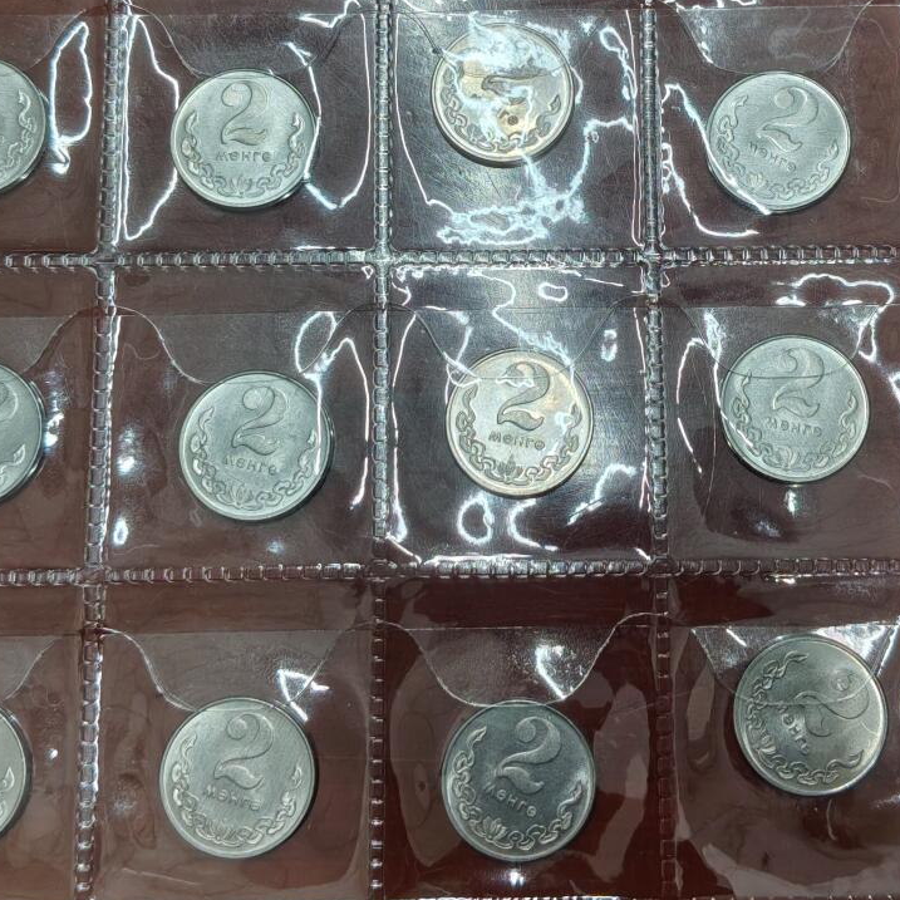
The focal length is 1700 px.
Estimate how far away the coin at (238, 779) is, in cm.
21.6
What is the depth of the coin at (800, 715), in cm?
22.0
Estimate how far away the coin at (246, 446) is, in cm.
22.3
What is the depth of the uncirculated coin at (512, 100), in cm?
23.2
